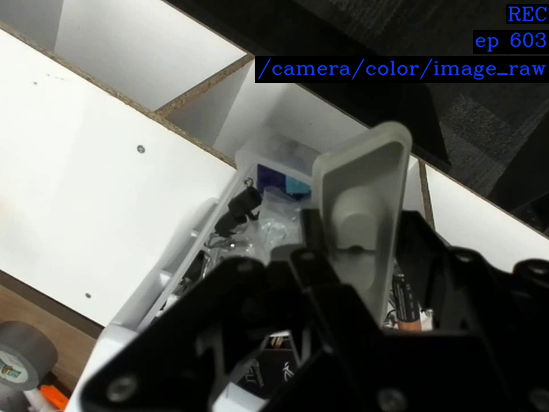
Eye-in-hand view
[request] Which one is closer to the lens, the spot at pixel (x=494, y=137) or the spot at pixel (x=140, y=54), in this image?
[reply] spot at pixel (x=140, y=54)
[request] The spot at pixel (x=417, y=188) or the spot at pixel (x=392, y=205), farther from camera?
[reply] spot at pixel (x=417, y=188)
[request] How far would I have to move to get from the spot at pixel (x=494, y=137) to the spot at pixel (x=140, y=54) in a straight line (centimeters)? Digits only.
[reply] 86.8
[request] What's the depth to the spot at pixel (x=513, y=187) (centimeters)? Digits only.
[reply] 101.4
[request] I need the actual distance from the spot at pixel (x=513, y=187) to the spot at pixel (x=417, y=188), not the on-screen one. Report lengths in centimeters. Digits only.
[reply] 59.9
